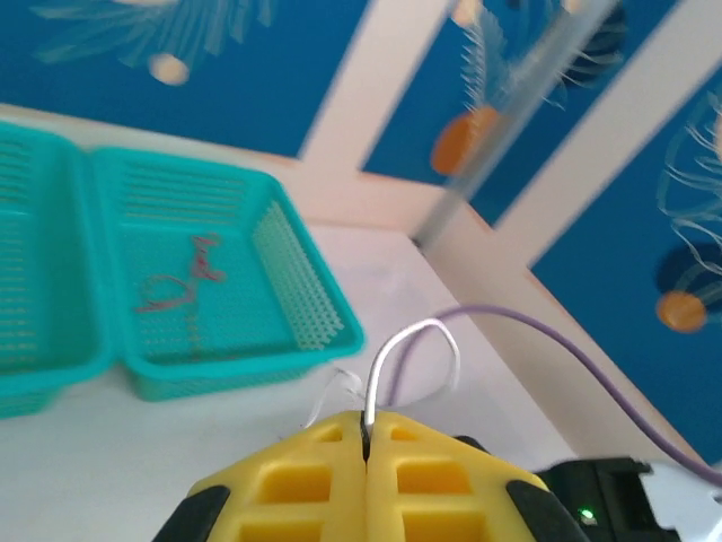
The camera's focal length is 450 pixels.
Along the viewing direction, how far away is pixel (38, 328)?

44.8 cm

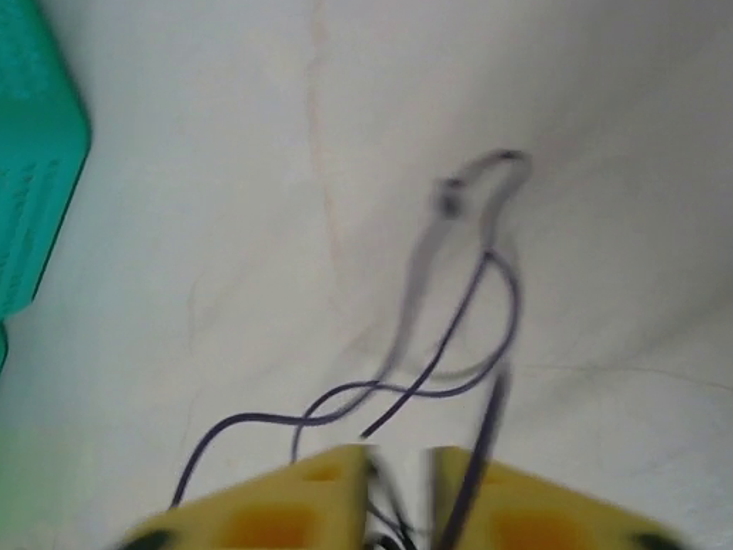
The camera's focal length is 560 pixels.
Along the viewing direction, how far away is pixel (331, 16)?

17.8 cm

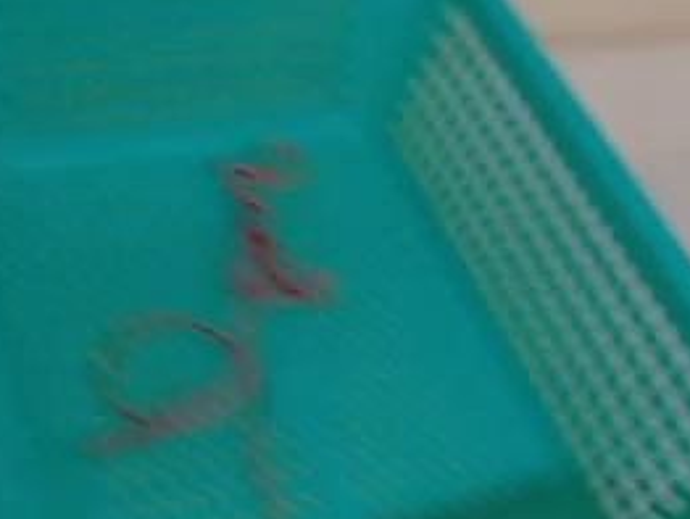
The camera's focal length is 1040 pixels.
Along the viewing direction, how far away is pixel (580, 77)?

63.2 cm

